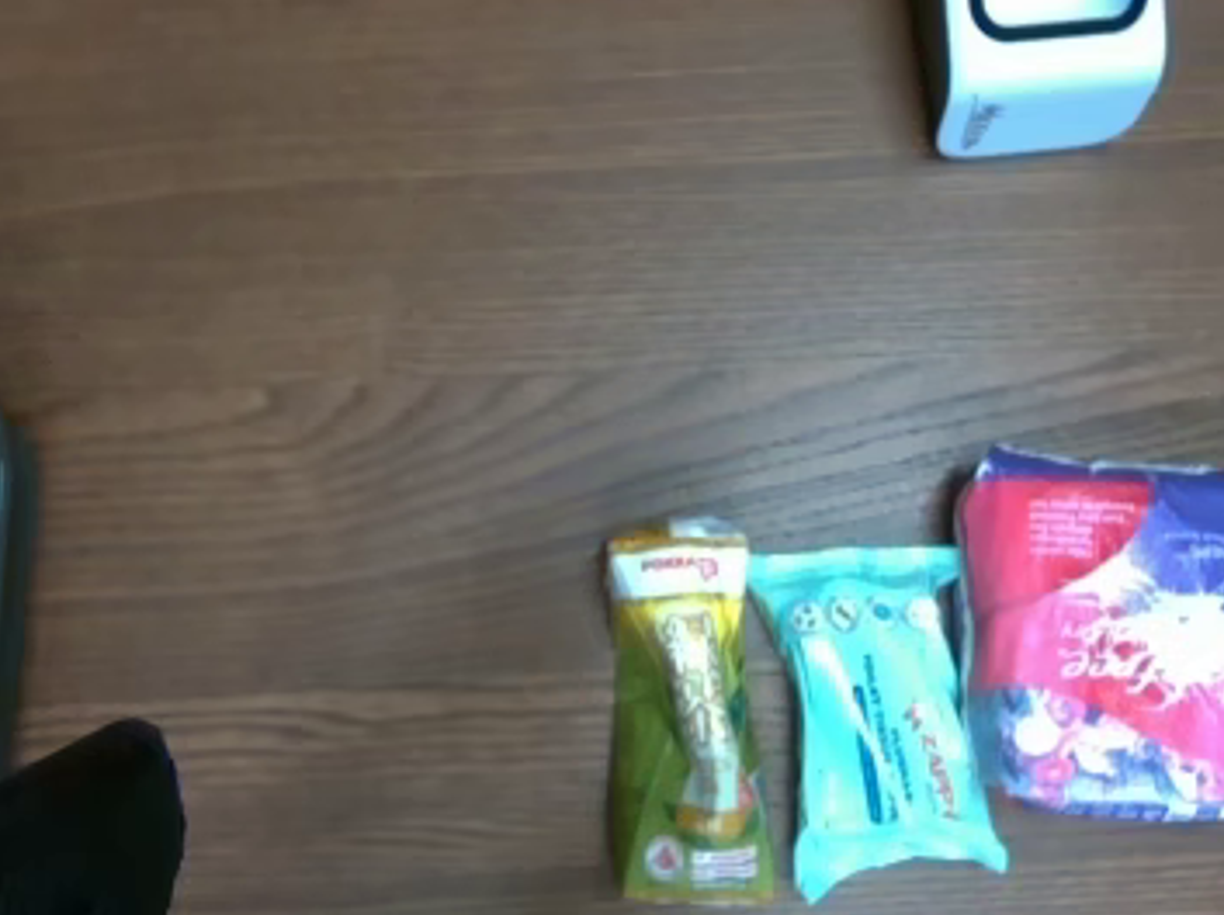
Query: With x growing to the right, is centre_x minus the pale-green wipes pack's x less than zero?
Result: yes
Query: If the photo were a map with north at the top, would the yellow Pokka pouch be north of the pale-green wipes pack?
Result: no
Query: A card covers exactly one half of the image, left or right. Which half must it be if the pale-green wipes pack is hidden?
Result: right
Query: Cropping slivers off the image's upper edge, which object is lost sooner, the pale-green wipes pack or the yellow Pokka pouch?
Result: the pale-green wipes pack
